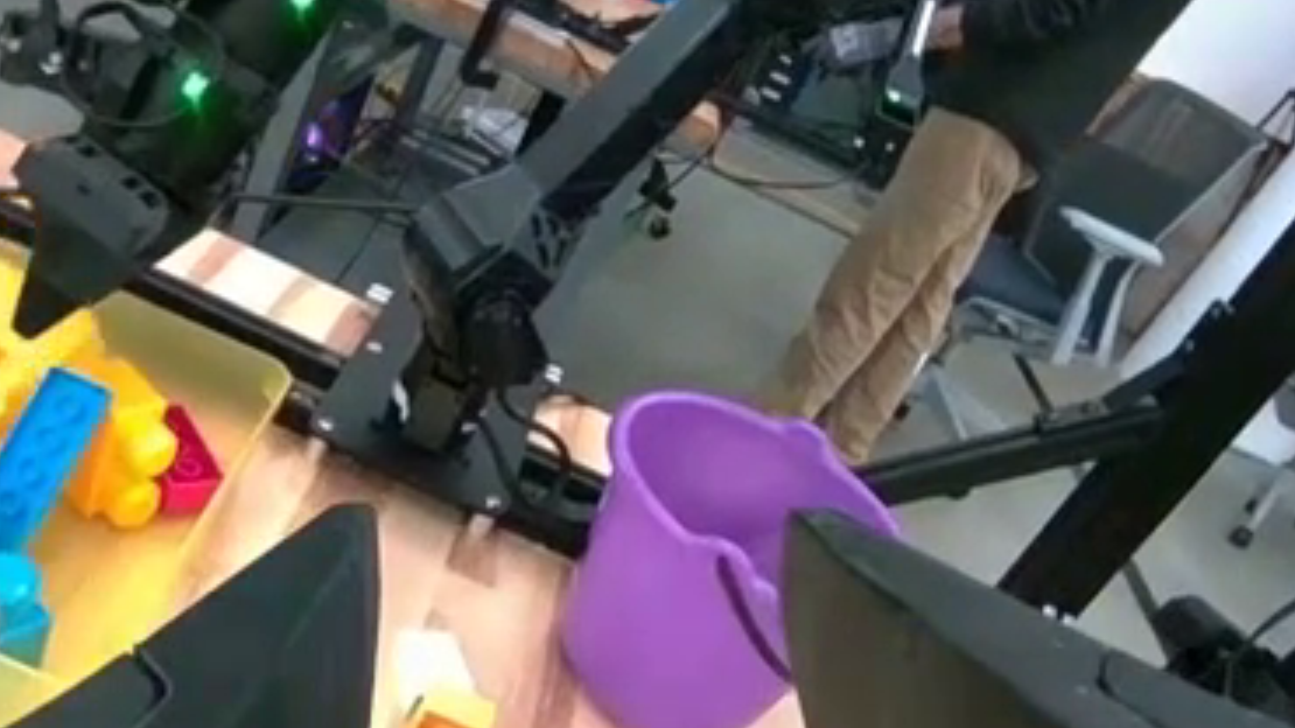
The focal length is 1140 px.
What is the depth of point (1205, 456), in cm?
58.3
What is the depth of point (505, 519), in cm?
68.1
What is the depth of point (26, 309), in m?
0.492
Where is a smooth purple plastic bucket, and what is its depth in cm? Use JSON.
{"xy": [673, 631], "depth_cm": 53.0}
